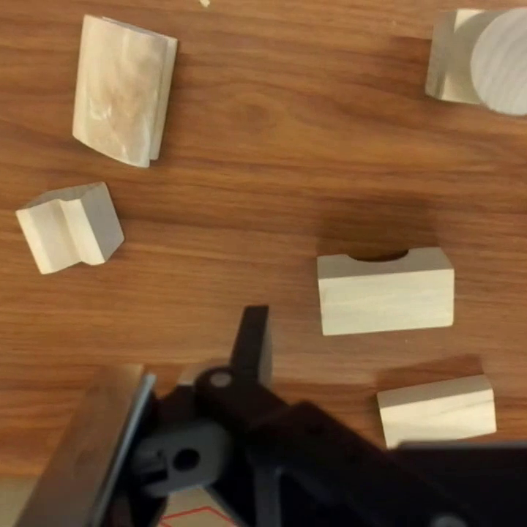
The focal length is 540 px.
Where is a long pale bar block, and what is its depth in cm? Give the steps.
Position in the image: (438, 410)
Opposite edges: (380, 422), (494, 402)
Apparent size = √((494 − 380)² + (422 − 402)²) = 116 px
Physical size ≈ 6.2 cm
Distance = focal length × physical size ÷ apparent size = 540 × 6.2 ÷ 116 = 28.9 cm
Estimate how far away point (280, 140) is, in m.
0.25
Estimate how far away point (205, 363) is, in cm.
29.5
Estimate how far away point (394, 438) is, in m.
0.29
